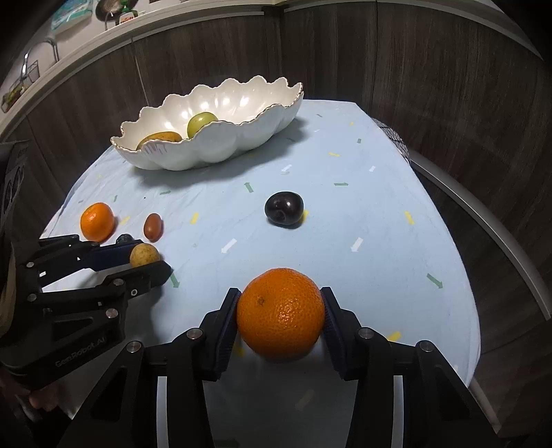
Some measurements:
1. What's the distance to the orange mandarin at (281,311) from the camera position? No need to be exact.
Approx. 9 centimeters
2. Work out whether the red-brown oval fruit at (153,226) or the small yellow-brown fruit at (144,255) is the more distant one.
The red-brown oval fruit
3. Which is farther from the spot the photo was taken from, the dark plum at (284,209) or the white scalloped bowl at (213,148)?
The white scalloped bowl
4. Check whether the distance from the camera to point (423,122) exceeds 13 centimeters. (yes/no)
Yes
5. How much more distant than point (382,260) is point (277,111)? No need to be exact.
Approx. 5 centimeters
